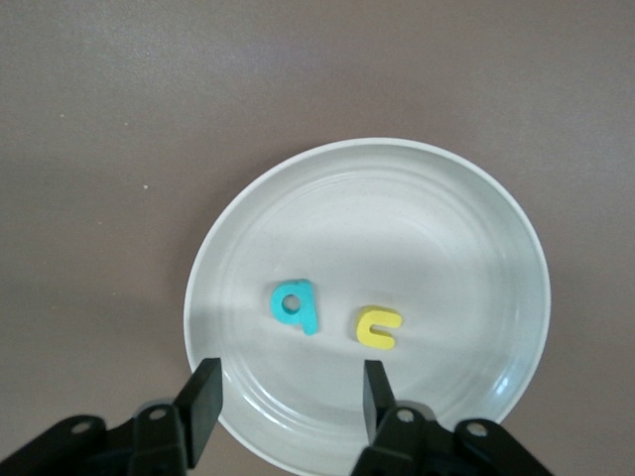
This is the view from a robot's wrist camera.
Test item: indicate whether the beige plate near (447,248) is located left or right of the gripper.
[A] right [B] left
[A] right
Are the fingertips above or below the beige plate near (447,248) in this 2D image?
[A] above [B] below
[B] below
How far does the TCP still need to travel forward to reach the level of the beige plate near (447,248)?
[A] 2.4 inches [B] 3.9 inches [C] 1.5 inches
[A] 2.4 inches
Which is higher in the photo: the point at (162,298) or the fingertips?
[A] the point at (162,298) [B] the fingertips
[A] the point at (162,298)
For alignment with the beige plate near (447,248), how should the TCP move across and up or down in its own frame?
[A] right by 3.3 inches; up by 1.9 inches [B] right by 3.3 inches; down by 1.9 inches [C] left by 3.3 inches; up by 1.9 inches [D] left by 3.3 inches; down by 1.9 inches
[A] right by 3.3 inches; up by 1.9 inches
